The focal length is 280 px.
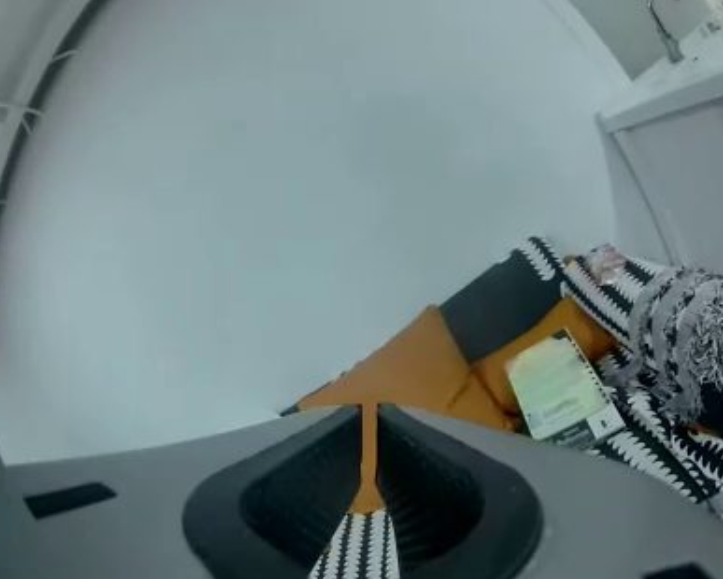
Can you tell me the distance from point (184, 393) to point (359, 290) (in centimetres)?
91.0

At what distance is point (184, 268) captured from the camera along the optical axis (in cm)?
93.8

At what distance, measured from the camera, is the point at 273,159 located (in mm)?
805

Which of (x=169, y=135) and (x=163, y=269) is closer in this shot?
(x=169, y=135)

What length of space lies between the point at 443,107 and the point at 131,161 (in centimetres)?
115.7

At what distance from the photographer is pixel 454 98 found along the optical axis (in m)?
0.696

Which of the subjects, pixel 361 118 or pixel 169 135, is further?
pixel 169 135

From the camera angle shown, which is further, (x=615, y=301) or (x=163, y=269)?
(x=163, y=269)

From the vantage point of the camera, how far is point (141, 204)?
35.53 inches

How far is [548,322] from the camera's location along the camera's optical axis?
2.154 ft

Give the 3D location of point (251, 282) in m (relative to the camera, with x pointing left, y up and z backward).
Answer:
(0.370, 0.019, -0.916)

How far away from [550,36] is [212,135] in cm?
116.6

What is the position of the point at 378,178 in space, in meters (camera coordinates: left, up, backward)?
(-0.049, 0.325, -0.785)

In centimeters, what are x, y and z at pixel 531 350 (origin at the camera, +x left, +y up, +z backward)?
(-39.9, -14.9, -60.4)

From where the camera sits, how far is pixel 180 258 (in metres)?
0.931

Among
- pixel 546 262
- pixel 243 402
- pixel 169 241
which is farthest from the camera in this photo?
pixel 243 402

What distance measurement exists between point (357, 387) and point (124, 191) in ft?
3.775

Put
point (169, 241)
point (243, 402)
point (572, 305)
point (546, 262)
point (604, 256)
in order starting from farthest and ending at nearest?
point (243, 402) → point (169, 241) → point (546, 262) → point (572, 305) → point (604, 256)

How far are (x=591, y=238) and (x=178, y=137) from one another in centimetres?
144.4

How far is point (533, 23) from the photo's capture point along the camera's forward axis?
23.14 inches

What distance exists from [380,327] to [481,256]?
38.3 cm

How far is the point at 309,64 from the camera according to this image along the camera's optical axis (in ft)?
2.344

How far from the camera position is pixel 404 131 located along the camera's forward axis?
74.1 cm
